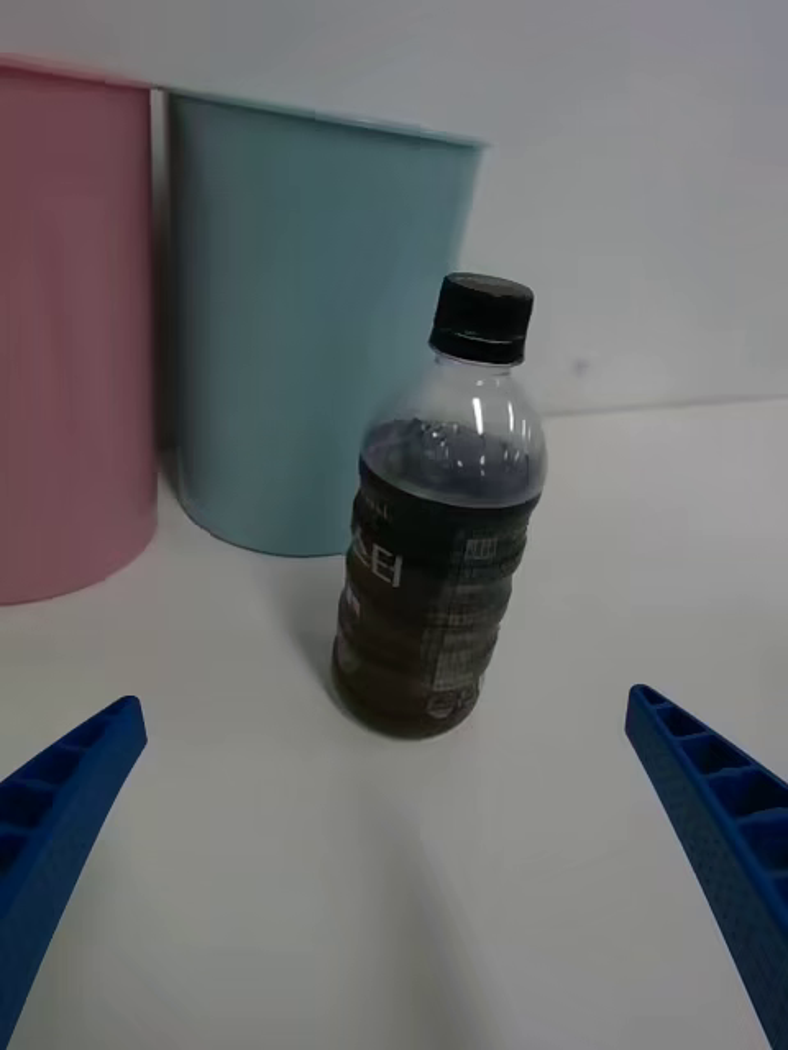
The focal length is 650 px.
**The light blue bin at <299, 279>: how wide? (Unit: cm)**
It measures about 13.2 cm.

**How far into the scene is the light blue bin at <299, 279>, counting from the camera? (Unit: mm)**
Maybe 293 mm.

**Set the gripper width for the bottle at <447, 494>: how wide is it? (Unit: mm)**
61 mm, roughly.

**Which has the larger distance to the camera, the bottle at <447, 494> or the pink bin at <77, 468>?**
It would be the pink bin.

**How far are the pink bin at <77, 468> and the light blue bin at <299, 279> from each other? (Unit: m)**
Close to 0.133 m.

